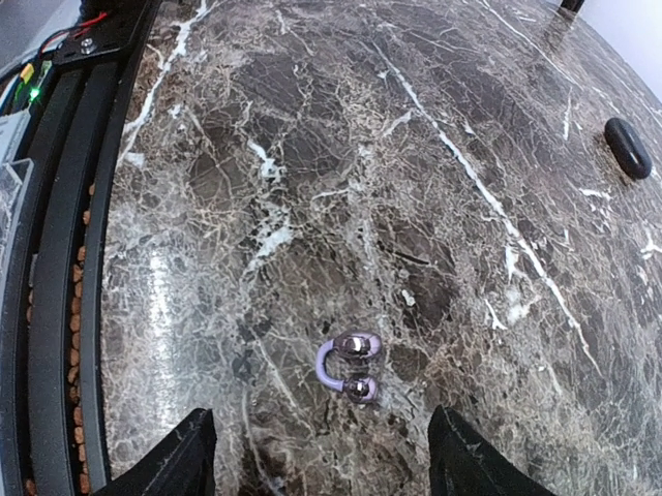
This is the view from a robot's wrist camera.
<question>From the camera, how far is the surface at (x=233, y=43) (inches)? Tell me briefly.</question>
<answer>Roughly 9.0 in from the viewpoint.</answer>
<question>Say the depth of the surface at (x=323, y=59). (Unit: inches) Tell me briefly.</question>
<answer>Somewhere near 9.0 in.</answer>
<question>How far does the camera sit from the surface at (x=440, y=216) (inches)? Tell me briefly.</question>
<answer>Approximately 7.0 in.</answer>
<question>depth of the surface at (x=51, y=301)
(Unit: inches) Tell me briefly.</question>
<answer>It's 5.1 in away.</answer>
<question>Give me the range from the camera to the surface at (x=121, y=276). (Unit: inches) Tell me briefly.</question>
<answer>The depth is 5.6 in.</answer>
